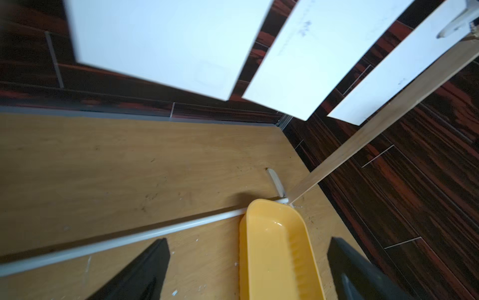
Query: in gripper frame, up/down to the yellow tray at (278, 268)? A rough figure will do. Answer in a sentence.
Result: Shift 0.30 meters down to line up.
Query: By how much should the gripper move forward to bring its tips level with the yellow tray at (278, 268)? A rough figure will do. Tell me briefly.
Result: Estimated 0.16 meters.
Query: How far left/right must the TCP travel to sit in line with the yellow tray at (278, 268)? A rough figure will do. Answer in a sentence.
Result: I'd say 0.07 meters to the right.
